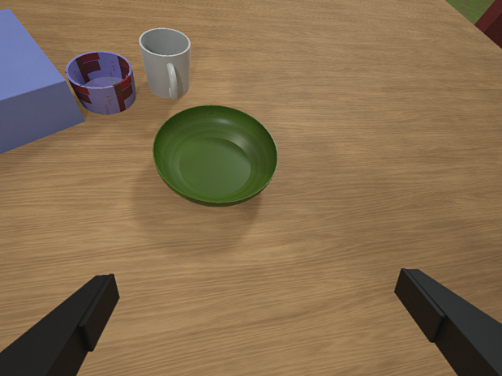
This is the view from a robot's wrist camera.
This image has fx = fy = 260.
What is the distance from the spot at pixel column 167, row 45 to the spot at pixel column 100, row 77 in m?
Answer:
0.12 meters
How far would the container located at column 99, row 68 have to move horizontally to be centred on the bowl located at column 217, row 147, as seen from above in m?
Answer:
0.21 meters
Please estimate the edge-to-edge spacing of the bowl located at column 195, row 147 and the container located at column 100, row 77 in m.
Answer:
0.09 meters
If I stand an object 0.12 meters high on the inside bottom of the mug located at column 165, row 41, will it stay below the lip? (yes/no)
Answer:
no
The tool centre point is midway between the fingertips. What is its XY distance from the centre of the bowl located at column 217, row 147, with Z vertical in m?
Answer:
0.20 meters
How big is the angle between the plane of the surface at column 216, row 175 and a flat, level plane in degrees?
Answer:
0 deg
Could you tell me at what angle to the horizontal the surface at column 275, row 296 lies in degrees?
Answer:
0 deg
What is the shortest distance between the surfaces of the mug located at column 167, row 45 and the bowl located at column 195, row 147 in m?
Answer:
0.04 meters
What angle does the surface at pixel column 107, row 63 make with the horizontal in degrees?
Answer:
88 deg
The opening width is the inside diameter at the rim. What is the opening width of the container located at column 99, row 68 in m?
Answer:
0.08 meters
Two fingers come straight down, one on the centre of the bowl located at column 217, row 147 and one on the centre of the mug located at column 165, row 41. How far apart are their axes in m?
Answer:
0.18 meters
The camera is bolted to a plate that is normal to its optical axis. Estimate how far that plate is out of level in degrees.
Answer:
33 deg
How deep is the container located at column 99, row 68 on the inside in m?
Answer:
0.04 meters
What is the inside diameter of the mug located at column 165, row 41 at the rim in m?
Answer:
0.07 meters
